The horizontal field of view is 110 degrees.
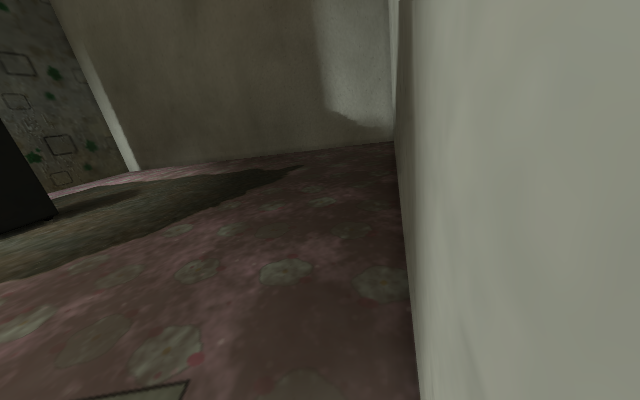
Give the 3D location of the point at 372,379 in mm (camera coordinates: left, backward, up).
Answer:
(-54, -230, -183)

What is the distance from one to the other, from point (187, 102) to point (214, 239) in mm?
1870

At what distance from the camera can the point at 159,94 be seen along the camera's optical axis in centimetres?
199.3

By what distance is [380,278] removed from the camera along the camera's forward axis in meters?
0.362

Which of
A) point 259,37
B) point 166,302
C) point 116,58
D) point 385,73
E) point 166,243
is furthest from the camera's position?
point 116,58

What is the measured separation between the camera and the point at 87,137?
2.140m

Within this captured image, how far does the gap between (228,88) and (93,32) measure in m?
1.340

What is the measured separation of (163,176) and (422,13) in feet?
6.832

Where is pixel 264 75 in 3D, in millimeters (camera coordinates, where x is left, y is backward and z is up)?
(414, -1684, 929)

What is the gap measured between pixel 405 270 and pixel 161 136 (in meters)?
2.550

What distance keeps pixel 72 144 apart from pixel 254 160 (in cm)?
174.4

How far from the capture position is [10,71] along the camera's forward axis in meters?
1.720

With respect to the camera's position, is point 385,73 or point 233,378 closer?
point 233,378

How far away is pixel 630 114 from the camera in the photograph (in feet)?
0.050

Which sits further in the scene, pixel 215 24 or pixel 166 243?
pixel 215 24

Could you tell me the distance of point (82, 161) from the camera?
2.098 meters

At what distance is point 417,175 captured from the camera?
15.2cm

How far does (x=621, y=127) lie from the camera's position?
0.016 m

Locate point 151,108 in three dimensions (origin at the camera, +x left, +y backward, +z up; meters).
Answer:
(1.547, -2.073, 0.840)

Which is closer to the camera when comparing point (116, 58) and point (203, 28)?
point (203, 28)

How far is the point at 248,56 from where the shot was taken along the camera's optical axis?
166.3 cm

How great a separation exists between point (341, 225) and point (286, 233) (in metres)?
0.136

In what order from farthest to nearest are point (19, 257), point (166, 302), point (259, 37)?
point (259, 37) → point (19, 257) → point (166, 302)
